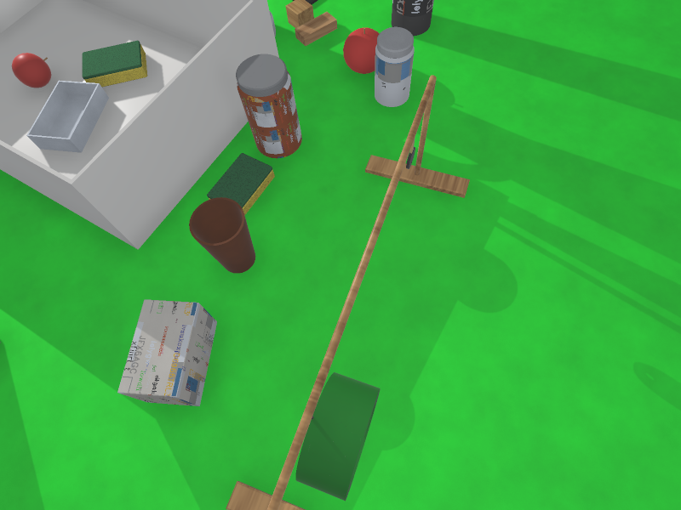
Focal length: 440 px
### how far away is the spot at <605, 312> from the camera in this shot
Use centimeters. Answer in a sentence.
The camera sees the spot at <605, 312> at a depth of 59.3 cm.

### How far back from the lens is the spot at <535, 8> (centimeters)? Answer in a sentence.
The camera sees the spot at <535, 8> at a depth of 86.4 cm.

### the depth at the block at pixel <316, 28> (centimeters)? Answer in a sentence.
From where the picture was taken, the block at pixel <316, 28> is about 84.4 cm away.

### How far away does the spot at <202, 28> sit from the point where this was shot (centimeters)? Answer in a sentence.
Seen from the camera, the spot at <202, 28> lies at a depth of 81.0 cm.

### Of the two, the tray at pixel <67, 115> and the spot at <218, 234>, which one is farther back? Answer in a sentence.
Between the tray at pixel <67, 115> and the spot at <218, 234>, the more distant from the lens is the tray at pixel <67, 115>.

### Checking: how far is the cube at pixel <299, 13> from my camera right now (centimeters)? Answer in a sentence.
Looking through the camera, the cube at pixel <299, 13> is about 83.9 cm away.

